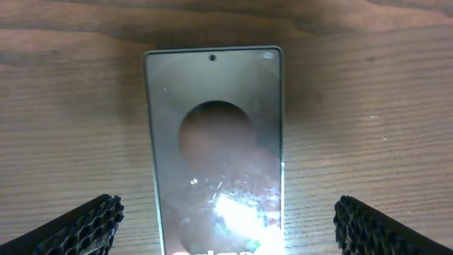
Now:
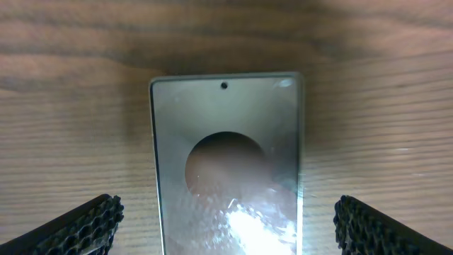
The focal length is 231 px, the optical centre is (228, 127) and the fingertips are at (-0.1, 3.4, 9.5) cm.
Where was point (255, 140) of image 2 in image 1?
[242, 109]
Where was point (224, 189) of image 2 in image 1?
[214, 158]
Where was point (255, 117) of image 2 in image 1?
[240, 87]
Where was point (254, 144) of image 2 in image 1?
[241, 112]
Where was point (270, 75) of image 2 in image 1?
[254, 48]
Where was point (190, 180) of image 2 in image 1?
[182, 147]
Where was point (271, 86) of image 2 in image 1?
[255, 58]
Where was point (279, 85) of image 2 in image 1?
[262, 57]
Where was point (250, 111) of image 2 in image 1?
[236, 81]
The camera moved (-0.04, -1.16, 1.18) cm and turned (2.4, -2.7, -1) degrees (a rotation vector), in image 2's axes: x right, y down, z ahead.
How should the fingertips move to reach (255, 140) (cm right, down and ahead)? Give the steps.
Same point in image 1: (242, 109)
Lens distortion: small
With the camera's turn undone = (242, 109) rotated by (-2.4, 2.7, 1) degrees = (253, 119)
Parallax in y = 119 - 140 = -21 px
Pixels from centre = 119 - 127 = -8 px
Depth = (focal length * move down - pixels from centre * move ahead) / parallax = (231 * (-1.16) - (-8) * 1.18) / (-21) = (-267.96 - (-9.44)) / (-21) = -258.52 / (-21) = 12.3 cm
Right of the camera = (x - centre x) * depth / focal length = (255 - 228) * 12.3 / 231 = 1.4 cm
Down from the camera = (y - centre y) * depth / focal length = (140 - 127) * 12.3 / 231 = 0.7 cm
From the fingertips = (right, down, depth) - fingertips = (1.4, 0.7, 12.3) - (-0.1, 3.4, 9.5) = (1.5, -2.7, 2.8) cm
If I closed now, would that point be between the fingertips? no
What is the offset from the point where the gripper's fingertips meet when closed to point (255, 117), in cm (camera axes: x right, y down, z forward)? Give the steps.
Same point in image 1: (240, 87)
Lens distortion: small
With the camera's turn undone = (240, 87) rotated by (-2.4, 2.7, 1) degrees = (251, 97)
Parallax in y = 97 - 117 = -20 px
Pixels from centre = 97 - 127 = -30 px
Depth = (focal length * move down - pixels from centre * move ahead) / parallax = (231 * (-1.16) - (-30) * 1.18) / (-20) = (-267.96 - (-35.4)) / (-20) = -232.56 / (-20) = 11.6 cm
Right of the camera = (x - centre x) * depth / focal length = (255 - 228) * 11.6 / 231 = 1.4 cm
Down from the camera = (y - centre y) * depth / focal length = (117 - 127) * 11.6 / 231 = -0.5 cm
From the fingertips = (right, down, depth) - fingertips = (1.4, -0.5, 11.6) - (-0.1, 3.4, 9.5) = (1.5, -3.9, 2.1) cm
If I closed now, would that point be between the fingertips? no
